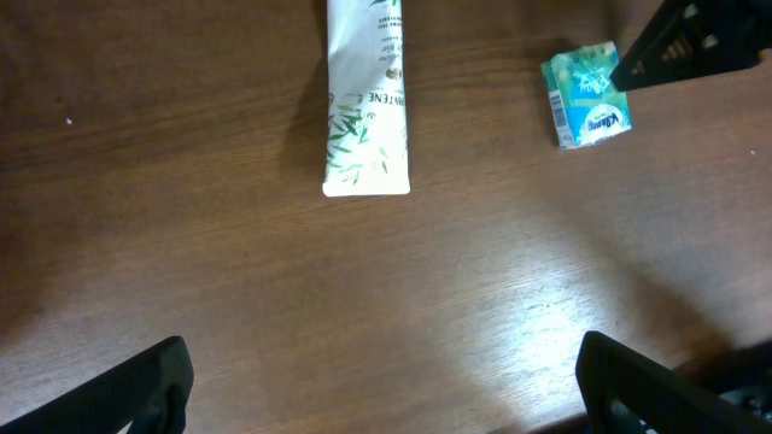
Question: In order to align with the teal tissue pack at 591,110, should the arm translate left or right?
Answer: right

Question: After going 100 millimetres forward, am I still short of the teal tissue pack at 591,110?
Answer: yes

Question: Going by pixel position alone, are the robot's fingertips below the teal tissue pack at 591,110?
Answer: yes

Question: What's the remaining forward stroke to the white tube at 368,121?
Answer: 194 millimetres

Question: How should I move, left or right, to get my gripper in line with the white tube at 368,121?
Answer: left

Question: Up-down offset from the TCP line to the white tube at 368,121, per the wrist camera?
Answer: 15 millimetres up

